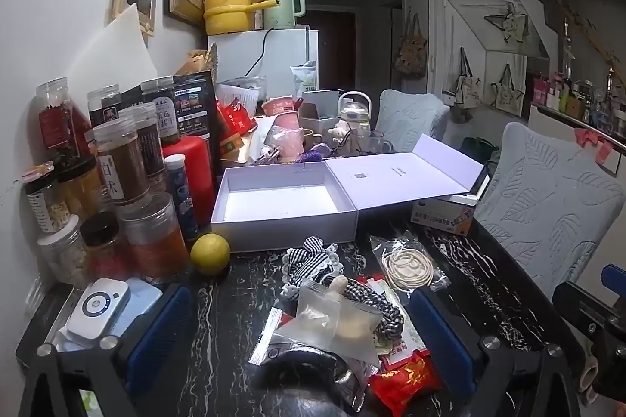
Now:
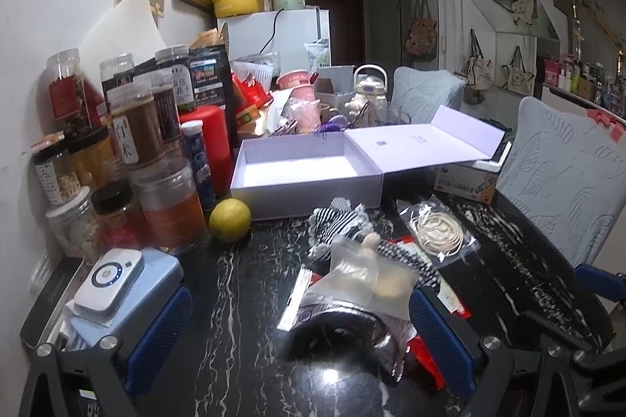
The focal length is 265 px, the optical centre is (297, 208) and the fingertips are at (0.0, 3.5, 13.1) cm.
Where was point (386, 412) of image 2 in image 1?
out of view
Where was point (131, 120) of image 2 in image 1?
[116, 159]
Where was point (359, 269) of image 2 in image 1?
[322, 316]
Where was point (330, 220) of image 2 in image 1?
[302, 260]
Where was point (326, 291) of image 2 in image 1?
[292, 332]
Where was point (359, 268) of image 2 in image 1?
[322, 314]
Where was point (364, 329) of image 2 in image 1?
[327, 366]
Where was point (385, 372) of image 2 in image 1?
[346, 403]
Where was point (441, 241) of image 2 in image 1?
[411, 278]
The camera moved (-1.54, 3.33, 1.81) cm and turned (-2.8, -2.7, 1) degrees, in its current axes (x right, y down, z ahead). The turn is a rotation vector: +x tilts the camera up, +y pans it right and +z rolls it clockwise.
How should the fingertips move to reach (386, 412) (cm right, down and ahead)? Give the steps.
In image 1: out of view, so can't triangulate
Depth by eye ≈ 15.6 cm
Right of the camera ≈ 7.2 cm
Down from the camera ≈ 16.4 cm
From the fingertips = (right, down, depth) − fingertips = (7.2, 16.4, 15.6) − (0.0, 3.5, 13.1) = (7.2, 12.9, 2.5) cm
If I closed now, would that point be between the fingertips? no
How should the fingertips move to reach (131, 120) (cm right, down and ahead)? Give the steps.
In image 1: (116, 159)
Lens distortion: too large to triangulate
Depth by eye ≈ 25.1 cm
Right of the camera ≈ -19.2 cm
Down from the camera ≈ -10.3 cm
From the fingertips = (right, down, depth) − fingertips = (-19.2, -10.3, 25.1) − (0.0, 3.5, 13.1) = (-19.2, -13.8, 12.0) cm
If I closed now, would that point be between the fingertips? no
